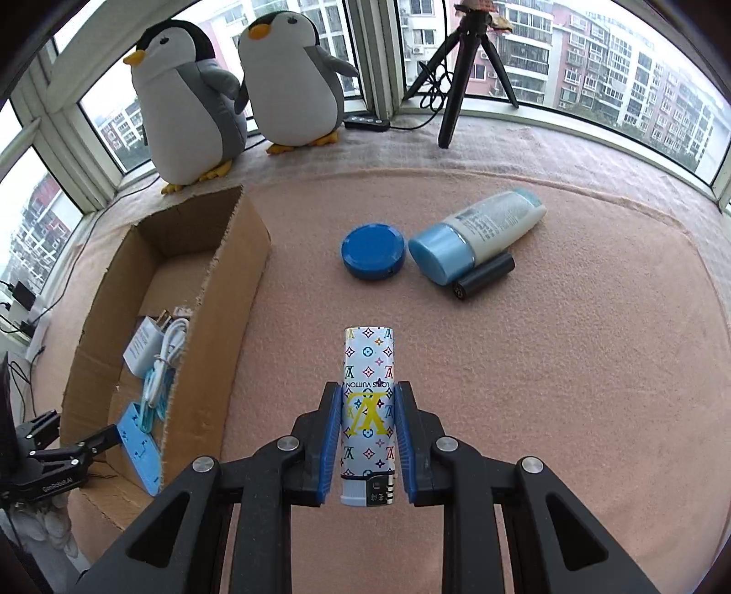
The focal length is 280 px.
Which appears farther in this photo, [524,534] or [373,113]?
[373,113]

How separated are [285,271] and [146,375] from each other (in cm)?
15.4

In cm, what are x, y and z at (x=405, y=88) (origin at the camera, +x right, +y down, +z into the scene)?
(5.9, -35.3, 32.7)

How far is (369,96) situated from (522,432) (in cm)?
44.3

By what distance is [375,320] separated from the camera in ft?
0.636

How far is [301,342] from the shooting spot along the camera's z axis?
0.194m

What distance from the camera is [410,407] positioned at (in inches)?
3.75

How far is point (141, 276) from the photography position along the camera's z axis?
0.232 m

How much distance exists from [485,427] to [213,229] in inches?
10.68

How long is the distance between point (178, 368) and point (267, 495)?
0.103 meters

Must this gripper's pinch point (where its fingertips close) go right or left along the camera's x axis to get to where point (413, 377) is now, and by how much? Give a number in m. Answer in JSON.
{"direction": "right", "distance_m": 0.028}

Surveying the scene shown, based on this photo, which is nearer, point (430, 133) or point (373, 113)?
point (430, 133)

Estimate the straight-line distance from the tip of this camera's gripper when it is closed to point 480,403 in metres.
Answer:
0.076

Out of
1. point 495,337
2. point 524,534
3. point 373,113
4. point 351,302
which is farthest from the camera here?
point 373,113

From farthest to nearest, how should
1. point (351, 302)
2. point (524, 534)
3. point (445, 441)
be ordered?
1. point (351, 302)
2. point (445, 441)
3. point (524, 534)

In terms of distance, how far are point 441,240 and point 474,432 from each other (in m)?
0.126

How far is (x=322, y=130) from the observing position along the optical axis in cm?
30.8

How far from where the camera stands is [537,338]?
17.0 centimetres

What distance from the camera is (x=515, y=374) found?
6.38 inches

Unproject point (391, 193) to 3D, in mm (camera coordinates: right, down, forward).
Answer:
(24, -120, 255)

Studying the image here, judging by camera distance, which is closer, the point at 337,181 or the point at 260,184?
the point at 337,181

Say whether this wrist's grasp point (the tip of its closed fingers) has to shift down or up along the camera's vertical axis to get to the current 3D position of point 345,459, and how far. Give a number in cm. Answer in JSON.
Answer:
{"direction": "down", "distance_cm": 1.8}

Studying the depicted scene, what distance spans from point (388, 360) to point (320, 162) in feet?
0.943

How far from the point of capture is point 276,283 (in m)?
0.222

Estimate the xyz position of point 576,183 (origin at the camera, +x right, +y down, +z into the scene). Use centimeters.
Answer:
(25.3, -16.1, 24.2)

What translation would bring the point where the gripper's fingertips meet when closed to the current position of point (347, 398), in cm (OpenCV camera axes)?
(-0.9, -0.5, -2.3)

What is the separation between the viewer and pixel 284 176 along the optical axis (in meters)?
0.302
